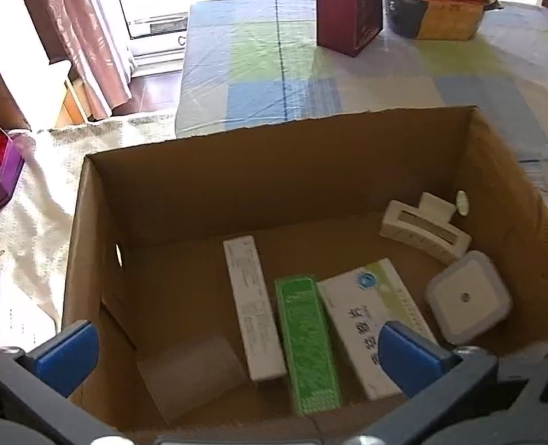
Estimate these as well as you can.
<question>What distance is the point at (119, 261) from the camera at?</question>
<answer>About 35.6 centimetres from the camera.</answer>
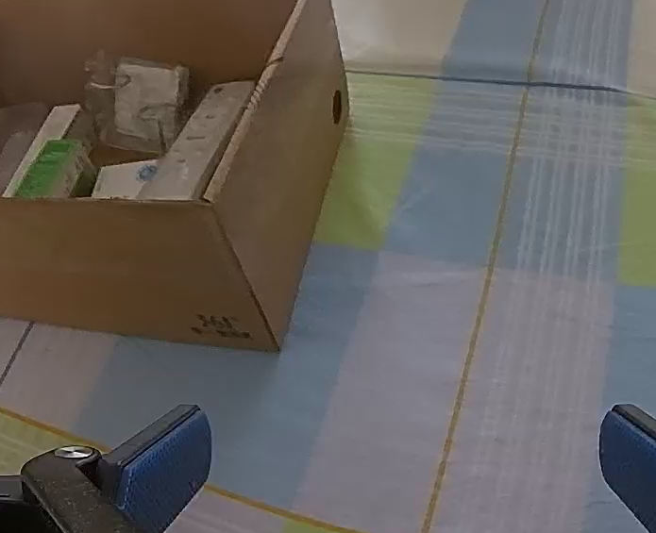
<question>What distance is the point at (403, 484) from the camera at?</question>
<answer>About 34.2 centimetres from the camera.</answer>
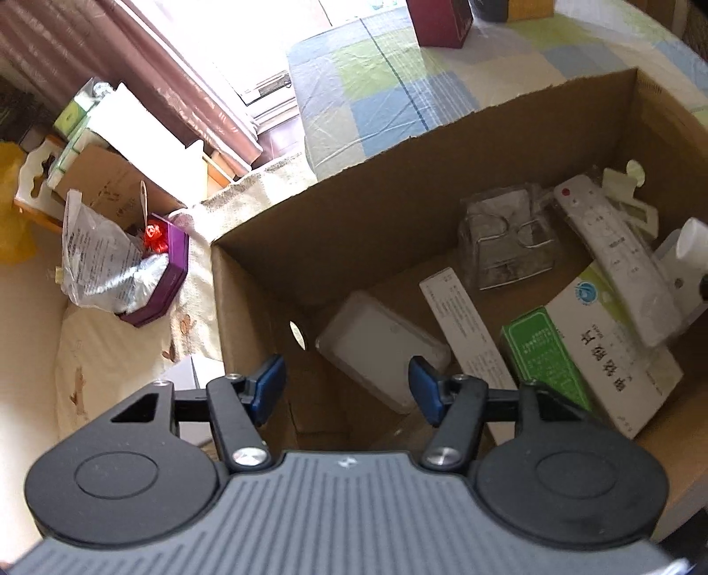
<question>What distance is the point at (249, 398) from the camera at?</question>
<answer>About 9.9 centimetres from the camera.</answer>
